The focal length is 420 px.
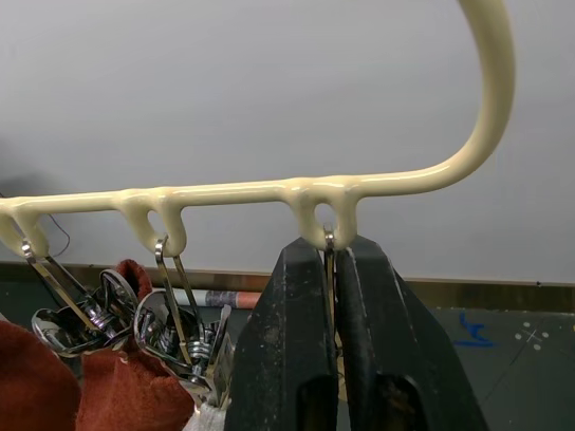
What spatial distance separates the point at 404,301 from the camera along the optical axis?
0.235 ft

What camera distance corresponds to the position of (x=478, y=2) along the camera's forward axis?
65 millimetres

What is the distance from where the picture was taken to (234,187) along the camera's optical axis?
93 mm

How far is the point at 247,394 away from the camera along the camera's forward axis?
0.196ft

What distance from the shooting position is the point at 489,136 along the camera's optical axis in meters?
0.072

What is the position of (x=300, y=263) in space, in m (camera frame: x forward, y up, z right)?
(0.082, -0.009, 0.003)

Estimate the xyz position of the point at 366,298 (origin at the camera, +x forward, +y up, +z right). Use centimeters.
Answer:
(7.2, -1.4, 1.4)

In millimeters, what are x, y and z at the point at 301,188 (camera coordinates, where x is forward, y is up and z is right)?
(86, 6, 3)

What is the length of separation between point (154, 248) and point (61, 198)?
2.8 cm

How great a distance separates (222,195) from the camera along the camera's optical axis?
94 mm

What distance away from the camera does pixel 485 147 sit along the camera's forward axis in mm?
73

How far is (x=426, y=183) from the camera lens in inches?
3.25

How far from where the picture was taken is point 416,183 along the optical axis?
84 mm
